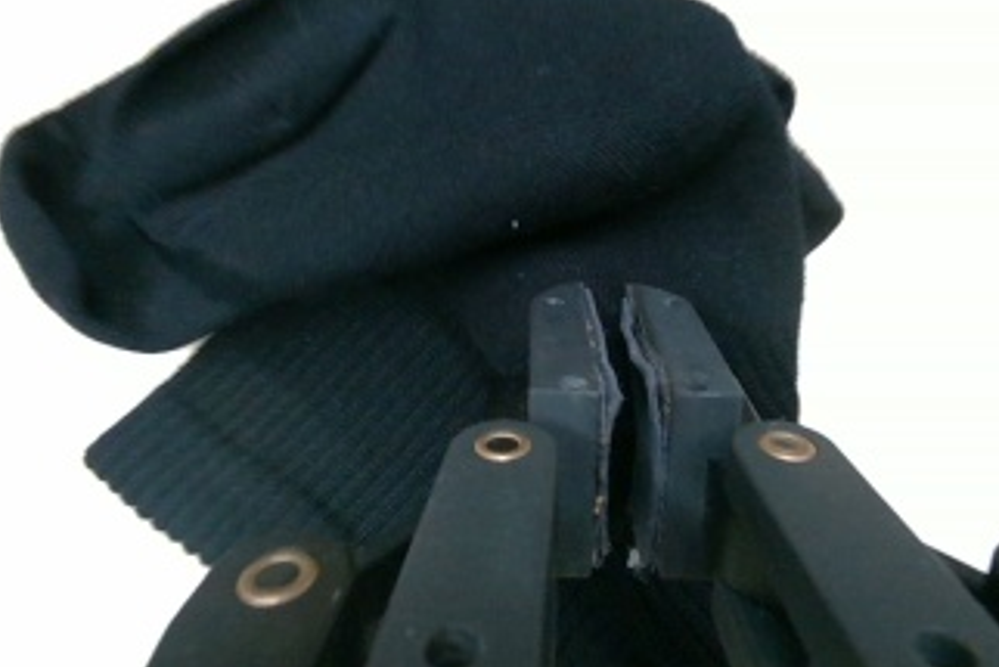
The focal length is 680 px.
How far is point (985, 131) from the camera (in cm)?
15.0
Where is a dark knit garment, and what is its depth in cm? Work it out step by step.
Location: (448, 131)
Edge pixels: (81, 329), (784, 123)
Size in the image = √((784 - 81)² + (329 - 123)²) = 733 px
True size ≈ 12.0 cm
Distance = focal length × true size / size in the image = 680 × 12.0 / 733 = 11.1 cm
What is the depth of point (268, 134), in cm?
12.9
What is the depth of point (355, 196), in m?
0.115
